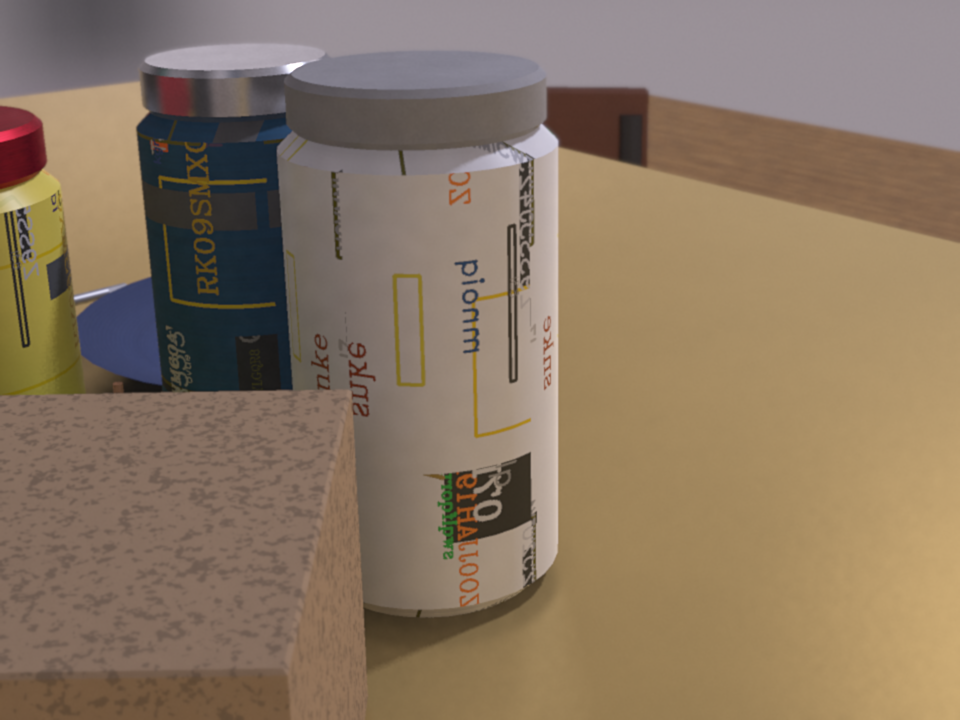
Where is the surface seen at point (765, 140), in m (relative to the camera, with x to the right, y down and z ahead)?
(1.099, -0.845, 5.549)

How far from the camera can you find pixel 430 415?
14.68 inches

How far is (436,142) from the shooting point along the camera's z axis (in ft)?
1.153

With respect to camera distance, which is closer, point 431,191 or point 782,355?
point 431,191

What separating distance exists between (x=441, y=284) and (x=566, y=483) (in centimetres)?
13.9

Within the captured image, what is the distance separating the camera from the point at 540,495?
40.0cm

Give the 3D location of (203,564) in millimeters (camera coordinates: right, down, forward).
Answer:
(-49, 36, 255)

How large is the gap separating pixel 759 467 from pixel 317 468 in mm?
235

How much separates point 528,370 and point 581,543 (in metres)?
0.080

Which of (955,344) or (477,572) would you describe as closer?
(477,572)

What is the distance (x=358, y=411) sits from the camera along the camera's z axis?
1.235 feet

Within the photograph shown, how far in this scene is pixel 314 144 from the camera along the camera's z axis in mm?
365

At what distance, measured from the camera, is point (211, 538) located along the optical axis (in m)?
0.264

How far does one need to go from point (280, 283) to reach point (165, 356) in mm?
49

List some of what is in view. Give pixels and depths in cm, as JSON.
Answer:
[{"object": "jar", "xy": [431, 311], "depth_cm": 36.3}]

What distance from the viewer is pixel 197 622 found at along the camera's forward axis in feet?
0.775

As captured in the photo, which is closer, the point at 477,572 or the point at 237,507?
the point at 237,507

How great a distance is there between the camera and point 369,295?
363mm
